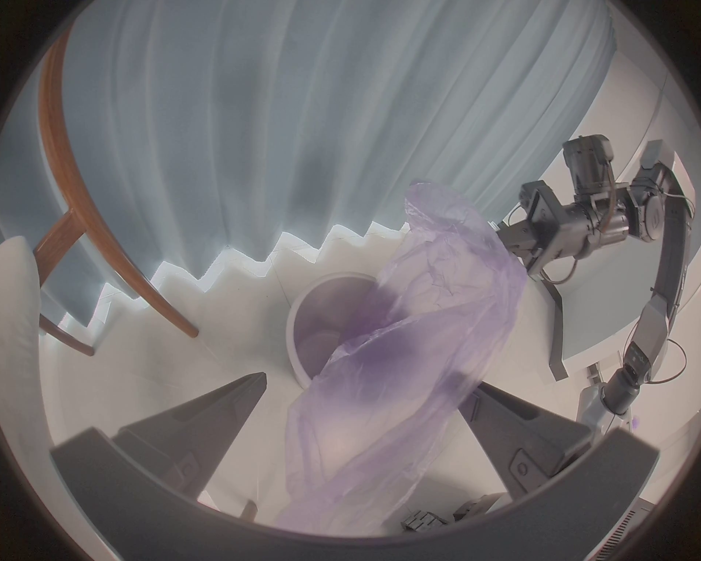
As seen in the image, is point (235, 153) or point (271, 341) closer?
point (235, 153)

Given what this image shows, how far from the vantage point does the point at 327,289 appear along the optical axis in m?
0.348

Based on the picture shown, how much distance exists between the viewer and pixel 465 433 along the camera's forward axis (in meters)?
0.443

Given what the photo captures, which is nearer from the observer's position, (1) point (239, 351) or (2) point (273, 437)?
(2) point (273, 437)

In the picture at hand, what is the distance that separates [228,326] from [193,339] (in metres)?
0.103

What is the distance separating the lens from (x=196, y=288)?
46.7cm

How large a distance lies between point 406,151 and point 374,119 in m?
0.132

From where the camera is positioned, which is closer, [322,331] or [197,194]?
[197,194]

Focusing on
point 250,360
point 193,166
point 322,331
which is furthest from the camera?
point 322,331

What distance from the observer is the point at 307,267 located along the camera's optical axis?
0.641 meters

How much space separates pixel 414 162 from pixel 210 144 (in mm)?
637

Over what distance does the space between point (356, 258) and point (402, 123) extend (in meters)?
0.489

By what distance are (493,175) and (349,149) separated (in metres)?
1.004

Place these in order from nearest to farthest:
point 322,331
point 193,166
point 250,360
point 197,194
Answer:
1. point 193,166
2. point 197,194
3. point 250,360
4. point 322,331

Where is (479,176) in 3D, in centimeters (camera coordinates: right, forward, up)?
(68.0, 81.0, 55.1)

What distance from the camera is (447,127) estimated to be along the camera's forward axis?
19.06 inches

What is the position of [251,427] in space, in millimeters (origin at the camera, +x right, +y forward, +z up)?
(-222, 329, -331)

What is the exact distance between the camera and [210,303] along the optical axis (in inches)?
18.09

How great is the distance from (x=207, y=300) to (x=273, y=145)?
0.438 m

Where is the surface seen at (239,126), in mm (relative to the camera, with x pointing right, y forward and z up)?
(-201, 254, 279)

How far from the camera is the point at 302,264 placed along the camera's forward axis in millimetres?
643

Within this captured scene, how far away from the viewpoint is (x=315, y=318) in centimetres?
42.2

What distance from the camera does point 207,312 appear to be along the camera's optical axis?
1.453 ft
